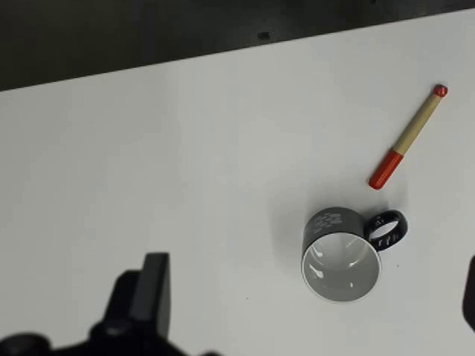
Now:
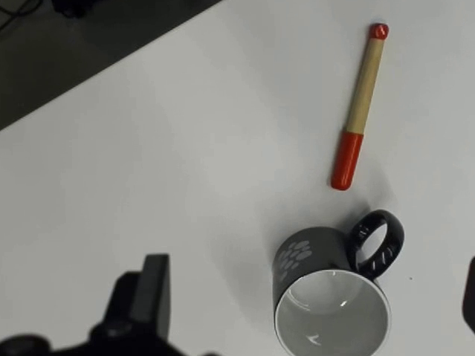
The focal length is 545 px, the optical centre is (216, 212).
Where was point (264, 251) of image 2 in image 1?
[304, 212]
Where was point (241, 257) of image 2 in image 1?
[287, 212]
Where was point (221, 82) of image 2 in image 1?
[320, 86]
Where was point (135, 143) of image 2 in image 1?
[244, 106]
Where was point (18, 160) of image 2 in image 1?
[156, 89]
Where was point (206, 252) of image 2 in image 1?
[264, 199]
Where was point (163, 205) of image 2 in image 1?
[247, 156]
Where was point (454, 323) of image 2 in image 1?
[416, 308]
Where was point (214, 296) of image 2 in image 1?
[257, 232]
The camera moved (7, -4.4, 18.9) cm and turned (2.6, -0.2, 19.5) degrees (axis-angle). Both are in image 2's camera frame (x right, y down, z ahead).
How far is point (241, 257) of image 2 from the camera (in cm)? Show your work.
Same point in image 1: (287, 212)
Lens distortion: small
Without the rotation = (287, 212) rotated by (-2.6, 0.2, -19.5) degrees = (289, 212)
Shift in x = 289 - 241 = 48 px
Pixels from centre = 289 - 216 = 73 px
Depth = (focal length · move right - pixels from centre · move ahead) / shift = (545 · 7 - 73 · 18.9) / 48 = (3815 - 1379.7) / 48 = 2435.3 / 48 = 50.7 cm
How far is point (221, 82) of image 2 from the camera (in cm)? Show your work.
Same point in image 1: (320, 86)
Lens distortion: small
Without the rotation = (320, 86) rotated by (-2.6, 0.2, -19.5) degrees = (277, 84)
Shift in x = 277 - 221 = 56 px
Pixels from centre = 277 - 216 = 61 px
Depth = (focal length · move right - pixels from centre · move ahead) / shift = (545 · 7 - 61 · 18.9) / 56 = (3815 - 1152.9) / 56 = 2662.1 / 56 = 47.5 cm
